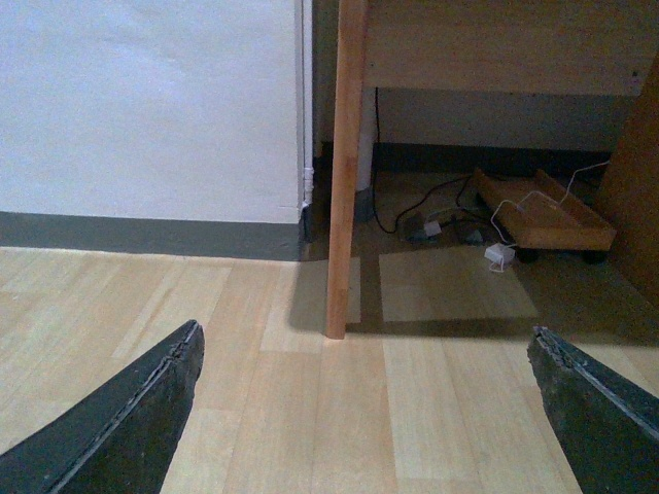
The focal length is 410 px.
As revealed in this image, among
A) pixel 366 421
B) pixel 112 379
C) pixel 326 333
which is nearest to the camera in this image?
pixel 112 379

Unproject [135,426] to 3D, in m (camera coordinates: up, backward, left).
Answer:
(-0.031, -0.072, 0.034)

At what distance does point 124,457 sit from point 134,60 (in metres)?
0.912

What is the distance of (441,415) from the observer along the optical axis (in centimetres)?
68.5

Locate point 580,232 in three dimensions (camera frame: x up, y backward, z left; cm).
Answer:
(5.4, -105.0, -64.7)

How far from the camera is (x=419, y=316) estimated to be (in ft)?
2.971

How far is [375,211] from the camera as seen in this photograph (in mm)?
1296

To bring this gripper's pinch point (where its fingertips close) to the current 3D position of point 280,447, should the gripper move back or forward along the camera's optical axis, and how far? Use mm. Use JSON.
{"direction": "forward", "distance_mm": 530}

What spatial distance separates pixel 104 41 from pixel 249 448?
793 millimetres

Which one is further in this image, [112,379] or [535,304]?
[535,304]

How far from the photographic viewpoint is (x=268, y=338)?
2.746 ft

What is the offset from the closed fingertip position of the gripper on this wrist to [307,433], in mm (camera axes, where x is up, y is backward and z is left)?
(-267, -551, 43)

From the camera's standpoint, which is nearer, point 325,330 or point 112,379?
point 112,379

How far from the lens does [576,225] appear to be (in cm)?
109.1

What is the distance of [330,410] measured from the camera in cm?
69.1

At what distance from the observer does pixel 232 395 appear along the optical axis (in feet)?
2.339

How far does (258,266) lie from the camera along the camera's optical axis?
3.447ft

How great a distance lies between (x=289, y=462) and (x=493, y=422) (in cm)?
33.9

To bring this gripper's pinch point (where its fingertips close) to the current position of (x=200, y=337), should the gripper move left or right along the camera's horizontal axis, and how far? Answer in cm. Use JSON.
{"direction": "left", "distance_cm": 4.0}

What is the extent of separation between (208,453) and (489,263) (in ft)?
2.695

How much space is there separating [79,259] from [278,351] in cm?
62.6

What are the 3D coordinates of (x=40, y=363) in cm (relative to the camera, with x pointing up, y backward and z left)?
(-20.6, -75.4, 53.4)

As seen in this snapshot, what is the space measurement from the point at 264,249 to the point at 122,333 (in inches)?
14.24

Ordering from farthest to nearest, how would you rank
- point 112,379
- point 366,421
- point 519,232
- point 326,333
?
1. point 519,232
2. point 326,333
3. point 366,421
4. point 112,379

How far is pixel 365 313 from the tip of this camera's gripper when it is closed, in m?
0.820

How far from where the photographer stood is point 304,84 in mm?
846

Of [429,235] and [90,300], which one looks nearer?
[90,300]
